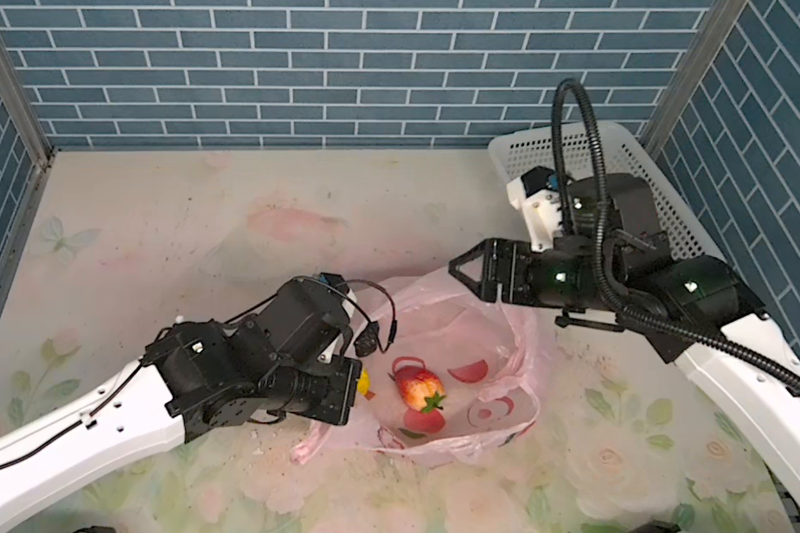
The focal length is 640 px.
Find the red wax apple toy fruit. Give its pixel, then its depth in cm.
(420, 389), 88.2 cm
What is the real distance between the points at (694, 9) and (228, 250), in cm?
87.5
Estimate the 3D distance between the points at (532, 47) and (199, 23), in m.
0.572
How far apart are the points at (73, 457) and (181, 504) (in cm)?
43.7
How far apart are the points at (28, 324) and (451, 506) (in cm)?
68.5
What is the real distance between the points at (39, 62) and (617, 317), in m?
1.011
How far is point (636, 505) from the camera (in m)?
0.834
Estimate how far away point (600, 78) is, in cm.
116.4
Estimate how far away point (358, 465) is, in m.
0.860
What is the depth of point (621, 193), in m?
0.539
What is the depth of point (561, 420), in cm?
90.0
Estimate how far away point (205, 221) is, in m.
1.129
